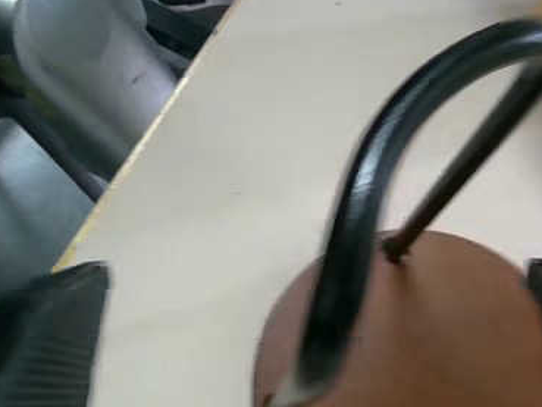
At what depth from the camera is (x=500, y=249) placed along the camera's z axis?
201 millimetres

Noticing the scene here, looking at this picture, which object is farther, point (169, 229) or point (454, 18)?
point (454, 18)

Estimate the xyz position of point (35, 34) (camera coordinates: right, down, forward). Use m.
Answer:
(-0.133, -0.096, 0.329)

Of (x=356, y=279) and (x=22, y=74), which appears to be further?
(x=22, y=74)

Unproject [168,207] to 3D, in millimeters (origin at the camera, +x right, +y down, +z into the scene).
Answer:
(-35, 2, 201)

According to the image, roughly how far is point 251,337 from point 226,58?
0.357 ft

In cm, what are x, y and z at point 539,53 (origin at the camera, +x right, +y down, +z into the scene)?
(4.1, -2.3, 9.1)

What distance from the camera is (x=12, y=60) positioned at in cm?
33.3

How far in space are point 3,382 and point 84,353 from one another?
2.6 centimetres

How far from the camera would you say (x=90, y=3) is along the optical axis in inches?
13.62

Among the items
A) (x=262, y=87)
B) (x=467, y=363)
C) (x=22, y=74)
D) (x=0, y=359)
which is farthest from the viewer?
(x=22, y=74)

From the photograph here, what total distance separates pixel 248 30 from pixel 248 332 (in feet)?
0.396

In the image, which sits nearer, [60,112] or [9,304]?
[9,304]

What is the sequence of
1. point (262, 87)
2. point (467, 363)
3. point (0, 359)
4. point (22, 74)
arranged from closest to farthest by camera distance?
point (0, 359) < point (467, 363) < point (262, 87) < point (22, 74)

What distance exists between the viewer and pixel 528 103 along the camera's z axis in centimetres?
11.4

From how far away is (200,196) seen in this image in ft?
0.668

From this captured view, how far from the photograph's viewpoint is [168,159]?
20.9 centimetres

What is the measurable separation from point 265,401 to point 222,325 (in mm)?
28

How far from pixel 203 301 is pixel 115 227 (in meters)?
0.040

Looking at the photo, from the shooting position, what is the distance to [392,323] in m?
0.183

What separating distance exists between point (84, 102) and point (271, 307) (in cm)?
22.3

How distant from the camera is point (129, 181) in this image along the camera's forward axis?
204 millimetres

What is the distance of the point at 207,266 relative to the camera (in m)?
0.193
